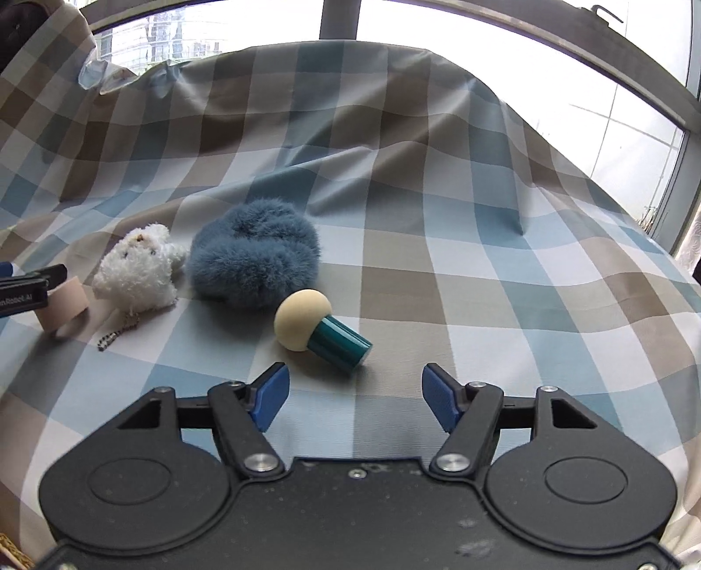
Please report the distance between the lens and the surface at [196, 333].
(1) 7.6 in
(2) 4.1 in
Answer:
(1) 7.6 in
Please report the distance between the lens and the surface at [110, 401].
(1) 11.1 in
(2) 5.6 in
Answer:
(2) 5.6 in
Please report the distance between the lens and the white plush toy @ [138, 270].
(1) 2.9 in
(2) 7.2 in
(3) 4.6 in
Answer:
(2) 7.2 in
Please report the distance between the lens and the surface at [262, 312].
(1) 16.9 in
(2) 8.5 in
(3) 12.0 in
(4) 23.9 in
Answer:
(2) 8.5 in
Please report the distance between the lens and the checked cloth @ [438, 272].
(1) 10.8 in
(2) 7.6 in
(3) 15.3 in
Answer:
(1) 10.8 in
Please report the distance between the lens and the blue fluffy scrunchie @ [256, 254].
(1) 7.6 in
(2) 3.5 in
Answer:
(1) 7.6 in
